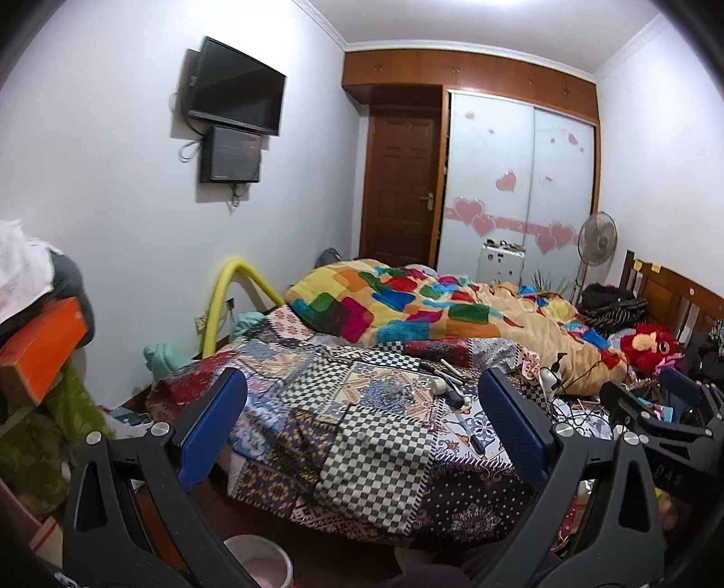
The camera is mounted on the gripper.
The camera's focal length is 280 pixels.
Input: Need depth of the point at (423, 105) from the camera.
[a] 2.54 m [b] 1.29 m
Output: a
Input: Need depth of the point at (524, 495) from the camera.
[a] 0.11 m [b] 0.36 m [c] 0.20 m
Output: b
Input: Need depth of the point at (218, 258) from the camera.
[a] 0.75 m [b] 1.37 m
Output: b
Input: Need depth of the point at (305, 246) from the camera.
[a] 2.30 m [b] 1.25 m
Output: a
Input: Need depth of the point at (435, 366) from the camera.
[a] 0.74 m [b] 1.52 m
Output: a
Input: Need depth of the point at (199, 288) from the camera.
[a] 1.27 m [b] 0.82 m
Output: a
